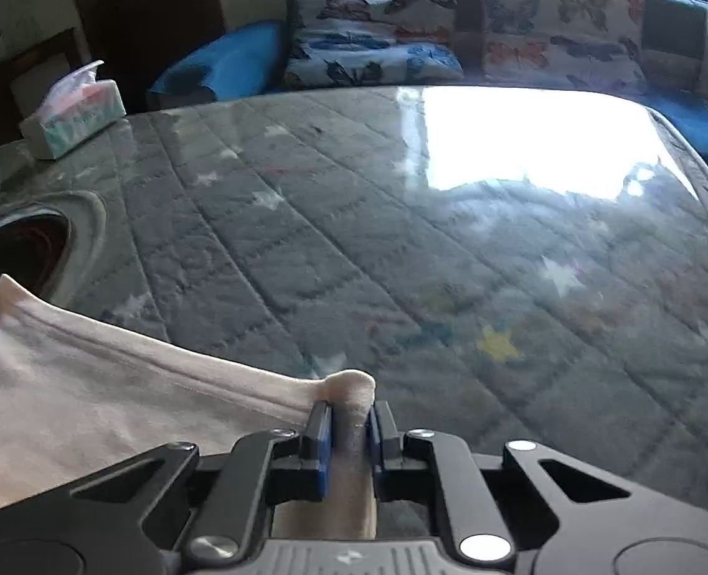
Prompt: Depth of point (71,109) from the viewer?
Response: about 46.9cm

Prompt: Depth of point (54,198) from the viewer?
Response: about 39.5cm

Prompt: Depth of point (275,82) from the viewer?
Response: about 155.9cm

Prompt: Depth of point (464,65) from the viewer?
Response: about 152.1cm

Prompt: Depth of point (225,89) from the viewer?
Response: about 127.2cm

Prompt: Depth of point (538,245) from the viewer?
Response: about 24.8cm

